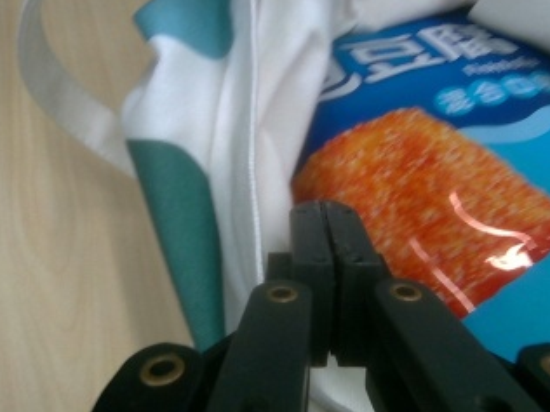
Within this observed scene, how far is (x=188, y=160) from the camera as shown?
0.312ft

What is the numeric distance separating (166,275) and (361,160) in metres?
0.120

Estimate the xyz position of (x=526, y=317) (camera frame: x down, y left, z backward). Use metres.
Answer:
(0.030, -0.068, -0.100)

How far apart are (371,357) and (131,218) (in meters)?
0.172

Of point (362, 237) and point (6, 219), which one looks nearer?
point (362, 237)

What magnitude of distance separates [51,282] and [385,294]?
185 millimetres

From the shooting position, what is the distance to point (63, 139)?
0.750 feet

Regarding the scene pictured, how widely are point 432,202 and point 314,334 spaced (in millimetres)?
71

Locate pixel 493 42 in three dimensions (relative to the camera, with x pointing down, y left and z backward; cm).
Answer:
(-7.9, -10.6, -17.9)

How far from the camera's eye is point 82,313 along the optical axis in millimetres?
189

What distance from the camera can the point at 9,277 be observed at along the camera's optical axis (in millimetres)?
193

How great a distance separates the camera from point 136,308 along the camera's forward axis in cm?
19.3

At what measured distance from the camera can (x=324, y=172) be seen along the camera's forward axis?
0.481ft

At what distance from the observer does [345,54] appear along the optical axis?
0.173 m

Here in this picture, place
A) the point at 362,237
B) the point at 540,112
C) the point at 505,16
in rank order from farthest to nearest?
the point at 505,16 → the point at 540,112 → the point at 362,237

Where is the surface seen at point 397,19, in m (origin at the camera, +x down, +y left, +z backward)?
(-0.096, -0.063, -0.192)

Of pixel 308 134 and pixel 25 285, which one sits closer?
pixel 308 134

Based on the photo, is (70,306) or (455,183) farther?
(70,306)

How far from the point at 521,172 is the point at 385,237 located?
5.1cm

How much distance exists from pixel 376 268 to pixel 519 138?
0.319 feet

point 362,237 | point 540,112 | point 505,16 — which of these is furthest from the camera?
point 505,16

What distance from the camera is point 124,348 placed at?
184 mm

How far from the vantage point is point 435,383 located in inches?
1.92
